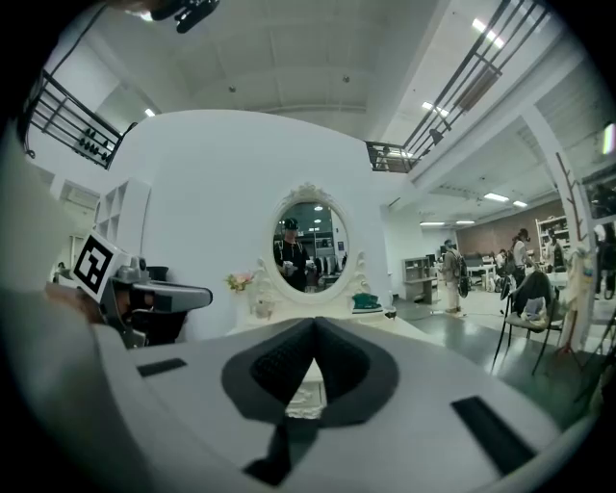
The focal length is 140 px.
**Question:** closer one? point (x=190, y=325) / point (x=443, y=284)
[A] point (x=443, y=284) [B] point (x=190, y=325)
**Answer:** [B] point (x=190, y=325)

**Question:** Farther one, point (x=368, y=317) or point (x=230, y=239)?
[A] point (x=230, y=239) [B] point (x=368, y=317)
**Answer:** [A] point (x=230, y=239)

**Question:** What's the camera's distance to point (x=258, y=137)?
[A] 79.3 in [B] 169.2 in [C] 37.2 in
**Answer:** [C] 37.2 in

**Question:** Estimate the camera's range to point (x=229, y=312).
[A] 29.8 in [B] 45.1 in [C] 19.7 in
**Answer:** [A] 29.8 in

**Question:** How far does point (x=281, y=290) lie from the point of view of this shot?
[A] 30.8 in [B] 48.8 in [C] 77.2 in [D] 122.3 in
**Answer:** [A] 30.8 in

